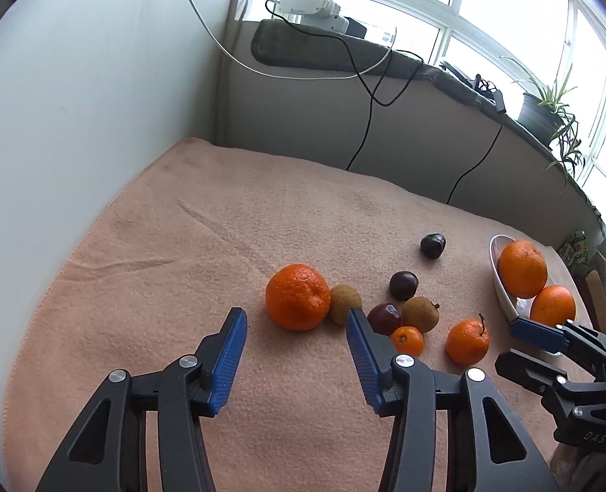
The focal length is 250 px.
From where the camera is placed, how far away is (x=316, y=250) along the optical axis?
0.687 feet

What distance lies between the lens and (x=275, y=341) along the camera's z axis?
14.6cm

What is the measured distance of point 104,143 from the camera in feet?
0.483

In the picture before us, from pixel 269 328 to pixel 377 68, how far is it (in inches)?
16.39

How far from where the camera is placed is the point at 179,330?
5.25 inches

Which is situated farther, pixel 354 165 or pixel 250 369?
pixel 354 165

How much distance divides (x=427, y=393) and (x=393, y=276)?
0.142 meters

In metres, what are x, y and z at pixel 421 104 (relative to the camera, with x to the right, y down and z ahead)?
(0.214, -0.253, 0.359)

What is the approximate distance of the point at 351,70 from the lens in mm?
332

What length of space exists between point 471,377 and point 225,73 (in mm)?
493

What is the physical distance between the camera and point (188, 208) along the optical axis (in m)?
0.210

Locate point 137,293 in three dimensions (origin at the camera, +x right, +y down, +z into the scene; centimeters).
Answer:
(-11.2, 3.2, 14.1)

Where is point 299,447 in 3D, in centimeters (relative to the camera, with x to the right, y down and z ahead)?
(-0.1, 10.7, 10.1)

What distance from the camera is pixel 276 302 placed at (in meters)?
0.142

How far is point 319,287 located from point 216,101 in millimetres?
414

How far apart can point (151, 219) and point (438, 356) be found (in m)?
0.261

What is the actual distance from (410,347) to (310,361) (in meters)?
0.065

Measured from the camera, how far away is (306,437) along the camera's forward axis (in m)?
0.106

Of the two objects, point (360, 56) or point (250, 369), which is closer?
point (250, 369)

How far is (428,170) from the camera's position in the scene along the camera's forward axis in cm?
44.3

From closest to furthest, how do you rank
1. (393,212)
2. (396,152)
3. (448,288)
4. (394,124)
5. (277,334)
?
(277,334) < (448,288) < (393,212) < (394,124) < (396,152)

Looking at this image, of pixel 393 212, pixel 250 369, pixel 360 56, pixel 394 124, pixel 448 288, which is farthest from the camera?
pixel 394 124

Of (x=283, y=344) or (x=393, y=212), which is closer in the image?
(x=283, y=344)
